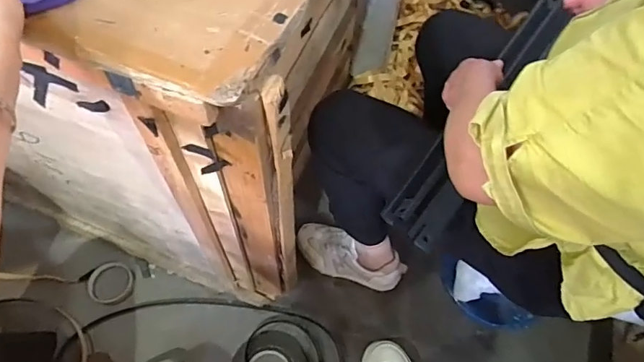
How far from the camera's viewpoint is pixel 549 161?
0.329m

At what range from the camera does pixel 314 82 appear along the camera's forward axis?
3.098 ft

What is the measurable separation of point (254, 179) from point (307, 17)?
324mm

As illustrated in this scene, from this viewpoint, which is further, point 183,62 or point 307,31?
point 307,31

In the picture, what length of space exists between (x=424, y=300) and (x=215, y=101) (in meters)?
0.699

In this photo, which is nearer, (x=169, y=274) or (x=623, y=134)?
(x=623, y=134)

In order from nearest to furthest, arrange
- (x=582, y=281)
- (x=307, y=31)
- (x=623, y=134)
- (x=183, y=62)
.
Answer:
(x=623, y=134) → (x=183, y=62) → (x=582, y=281) → (x=307, y=31)

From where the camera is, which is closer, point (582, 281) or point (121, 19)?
point (121, 19)

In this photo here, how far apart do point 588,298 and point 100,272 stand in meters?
0.850

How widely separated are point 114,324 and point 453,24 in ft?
2.681

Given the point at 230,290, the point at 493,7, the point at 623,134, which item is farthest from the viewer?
the point at 493,7

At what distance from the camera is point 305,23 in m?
0.718

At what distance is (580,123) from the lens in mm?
315

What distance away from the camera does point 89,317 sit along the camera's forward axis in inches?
35.43

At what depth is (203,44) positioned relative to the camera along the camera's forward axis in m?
0.400

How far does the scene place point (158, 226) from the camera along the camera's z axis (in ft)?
2.585

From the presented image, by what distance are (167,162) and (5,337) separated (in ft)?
1.484

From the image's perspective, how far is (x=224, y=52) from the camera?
399mm

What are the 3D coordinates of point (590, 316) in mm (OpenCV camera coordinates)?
(302, 152, 527)

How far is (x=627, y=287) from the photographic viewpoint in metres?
0.499

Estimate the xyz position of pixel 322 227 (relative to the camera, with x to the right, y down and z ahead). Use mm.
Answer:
(1, 96, 975)

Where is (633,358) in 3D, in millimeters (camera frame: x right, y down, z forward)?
(555, 316, 836)

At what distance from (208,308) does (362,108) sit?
1.790ft
